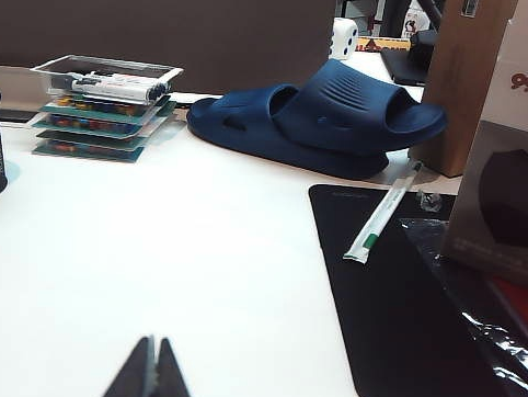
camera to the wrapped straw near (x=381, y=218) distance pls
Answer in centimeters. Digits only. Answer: 47.3
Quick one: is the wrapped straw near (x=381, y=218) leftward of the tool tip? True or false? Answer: False.
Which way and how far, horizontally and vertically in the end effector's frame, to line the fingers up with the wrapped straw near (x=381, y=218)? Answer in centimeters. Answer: 17.3 to the right, then 21.6 down
